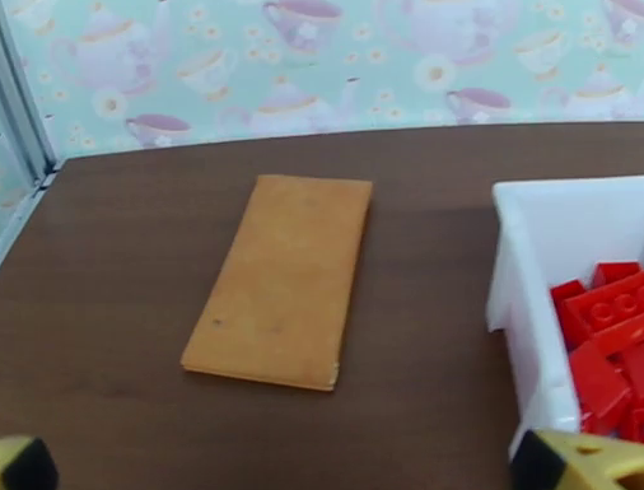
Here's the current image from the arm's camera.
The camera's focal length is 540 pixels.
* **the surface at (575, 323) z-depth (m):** 0.246
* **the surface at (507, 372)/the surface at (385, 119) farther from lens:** surface at (385, 119)
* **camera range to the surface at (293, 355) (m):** 0.291
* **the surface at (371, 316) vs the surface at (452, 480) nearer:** surface at (452, 480)
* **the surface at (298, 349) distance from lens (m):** 0.294
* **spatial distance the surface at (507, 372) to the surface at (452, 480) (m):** 0.072
